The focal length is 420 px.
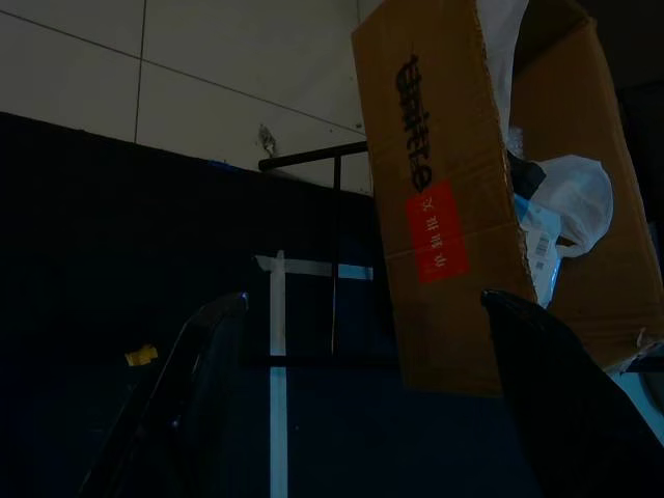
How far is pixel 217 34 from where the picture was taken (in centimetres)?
92.4

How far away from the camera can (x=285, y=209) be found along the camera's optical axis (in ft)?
3.056

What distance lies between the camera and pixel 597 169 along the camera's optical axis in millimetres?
554

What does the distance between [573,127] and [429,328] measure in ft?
1.290

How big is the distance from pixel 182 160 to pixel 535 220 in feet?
2.121

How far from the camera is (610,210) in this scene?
0.557 m

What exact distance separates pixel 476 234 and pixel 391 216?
0.404 feet

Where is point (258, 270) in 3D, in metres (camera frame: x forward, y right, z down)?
(0.862, -0.149, 0.047)

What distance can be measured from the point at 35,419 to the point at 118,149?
0.459m

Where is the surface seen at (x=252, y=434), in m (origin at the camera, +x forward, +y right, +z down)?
(0.774, -0.145, 0.346)

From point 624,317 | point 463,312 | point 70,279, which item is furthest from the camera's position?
point 70,279

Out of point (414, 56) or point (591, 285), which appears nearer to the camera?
point (414, 56)

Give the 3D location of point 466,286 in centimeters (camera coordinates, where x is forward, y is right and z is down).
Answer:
(42.4, 13.8, 4.0)

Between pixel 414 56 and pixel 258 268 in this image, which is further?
pixel 258 268

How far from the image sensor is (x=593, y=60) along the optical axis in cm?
59.0

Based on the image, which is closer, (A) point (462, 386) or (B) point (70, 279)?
(A) point (462, 386)

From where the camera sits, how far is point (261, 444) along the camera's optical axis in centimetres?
78.0

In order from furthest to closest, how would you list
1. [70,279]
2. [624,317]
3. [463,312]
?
1. [70,279]
2. [624,317]
3. [463,312]

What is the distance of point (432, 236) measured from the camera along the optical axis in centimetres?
45.9

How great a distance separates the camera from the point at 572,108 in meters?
0.611

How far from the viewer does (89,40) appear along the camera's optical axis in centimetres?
77.7

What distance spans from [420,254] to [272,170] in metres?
0.557

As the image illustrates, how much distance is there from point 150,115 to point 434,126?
604 mm
